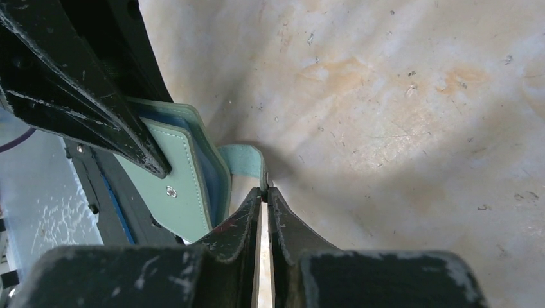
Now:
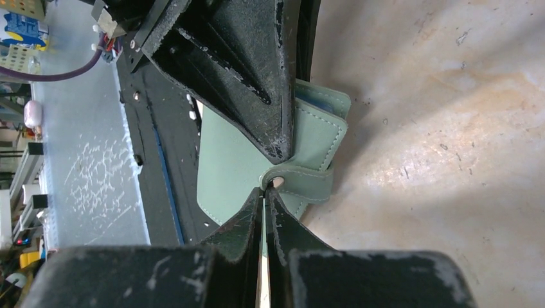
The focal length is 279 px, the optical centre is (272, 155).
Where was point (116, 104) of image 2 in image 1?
[65, 161]
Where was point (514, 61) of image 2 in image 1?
[347, 49]
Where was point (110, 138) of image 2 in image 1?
[65, 195]
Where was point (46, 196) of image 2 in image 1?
[16, 272]
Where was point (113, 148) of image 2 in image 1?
[70, 204]
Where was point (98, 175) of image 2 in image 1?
[61, 235]
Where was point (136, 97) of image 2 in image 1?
[80, 149]
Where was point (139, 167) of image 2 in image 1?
[96, 216]
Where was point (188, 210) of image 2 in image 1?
[147, 244]
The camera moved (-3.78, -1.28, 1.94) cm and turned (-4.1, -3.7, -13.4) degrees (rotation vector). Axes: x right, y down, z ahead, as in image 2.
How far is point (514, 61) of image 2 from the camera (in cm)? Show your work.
Match in image 1: (347, 49)
Lens distortion: small
With the camera's turn undone = (347, 49) rotated by (4.1, 3.7, 13.4) degrees = (395, 47)
Shift in x = 395 − 514 = -119 px
Pixels from centre = 395 − 272 = 123 px
Depth = (focal length × move right − pixels from centre × move ahead) / shift = (279 × (-3.78) − 123 × 1.94) / (-119) = (-1054.62 − 238.62) / (-119) = -1293.24 / (-119) = 10.9 cm
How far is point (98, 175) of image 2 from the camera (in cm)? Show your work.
Match in image 1: (61, 235)
Lens distortion: small
With the camera's turn undone = (61, 235) rotated by (4.1, 3.7, 13.4) degrees = (80, 165)
Shift in x = 80 − 98 = -18 px
Pixels from centre = 80 − 272 = -192 px
Depth = (focal length × move right − pixels from centre × move ahead) / shift = (279 × (-3.78) − (-192) × 1.94) / (-18) = (-1054.62 − (-372.48)) / (-18) = -682.14 / (-18) = 37.9 cm
